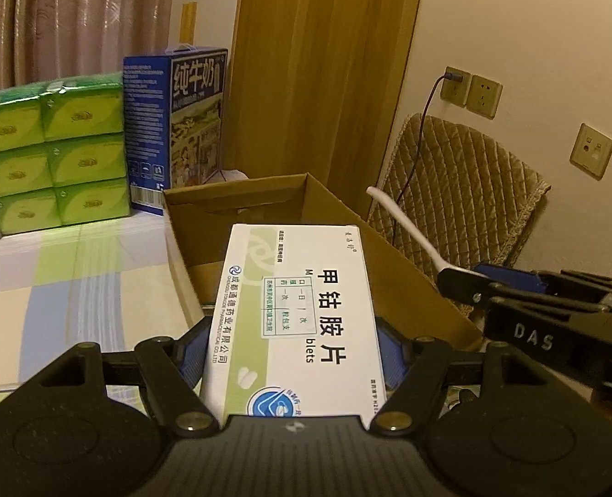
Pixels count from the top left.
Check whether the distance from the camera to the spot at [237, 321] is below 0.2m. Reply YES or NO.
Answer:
YES.
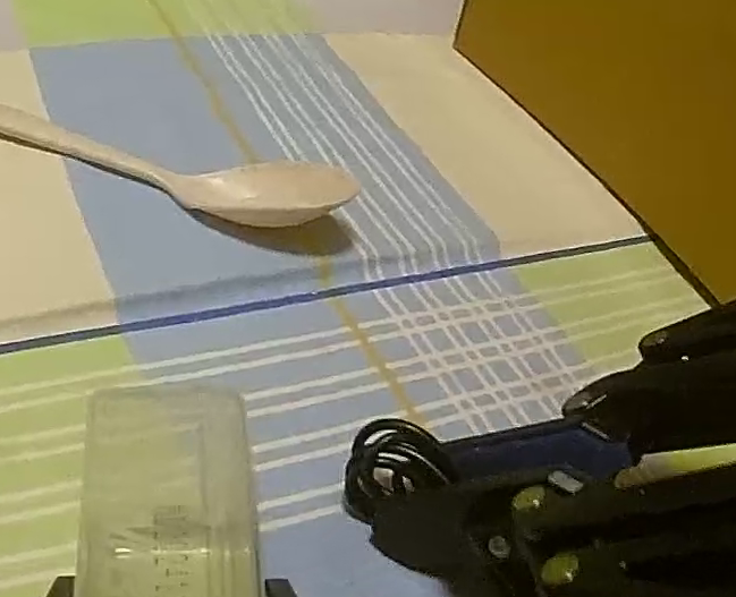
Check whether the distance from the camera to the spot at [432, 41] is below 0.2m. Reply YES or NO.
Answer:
NO.
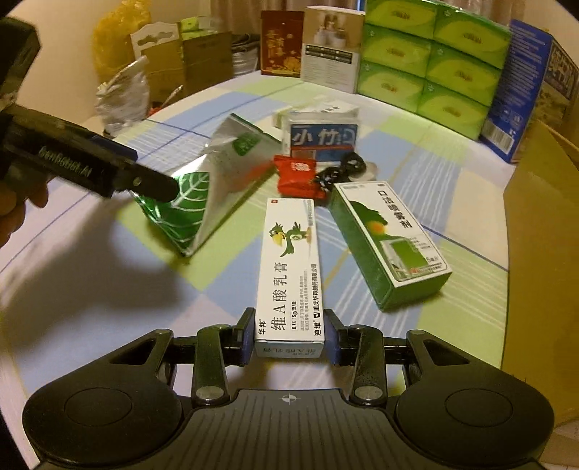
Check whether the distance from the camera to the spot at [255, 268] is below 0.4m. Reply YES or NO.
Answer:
YES.
